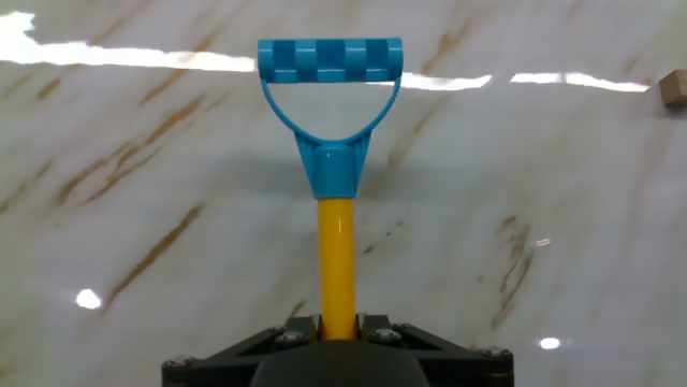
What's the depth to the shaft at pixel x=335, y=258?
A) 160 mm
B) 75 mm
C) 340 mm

A)

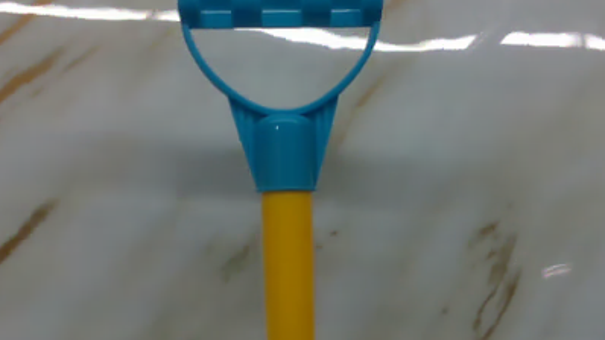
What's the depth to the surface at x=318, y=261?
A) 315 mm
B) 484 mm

A)

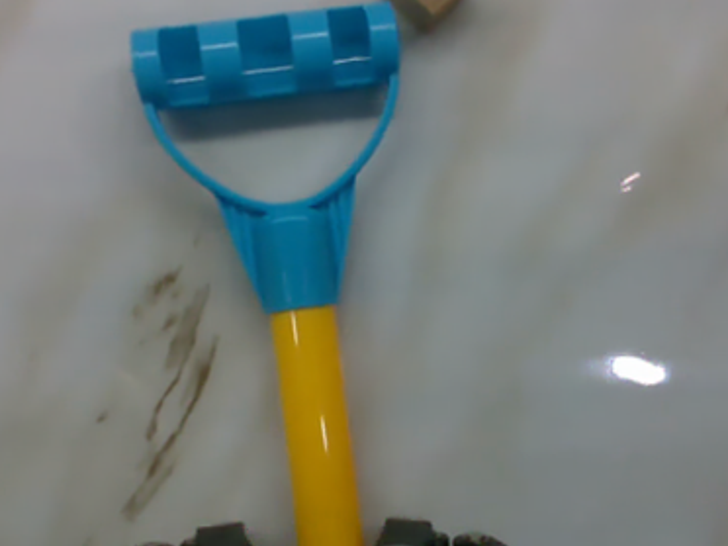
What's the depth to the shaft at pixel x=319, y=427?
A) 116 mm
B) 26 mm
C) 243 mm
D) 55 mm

C)

